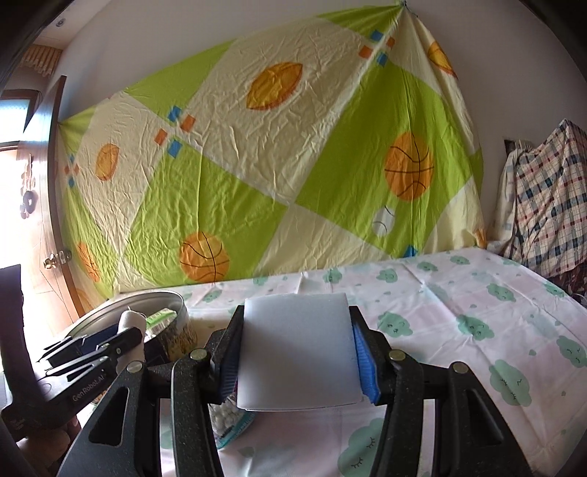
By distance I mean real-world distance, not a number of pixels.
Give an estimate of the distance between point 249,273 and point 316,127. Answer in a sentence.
It's about 38.9 cm.
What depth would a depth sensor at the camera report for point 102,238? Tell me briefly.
Close to 55.0 cm.
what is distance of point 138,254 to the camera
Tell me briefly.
Roughly 55.5 cm.
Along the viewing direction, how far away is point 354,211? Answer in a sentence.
I'd estimate 50.4 cm.
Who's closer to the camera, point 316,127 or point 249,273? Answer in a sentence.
Point 316,127 is nearer.
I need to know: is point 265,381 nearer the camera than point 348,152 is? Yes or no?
Yes.
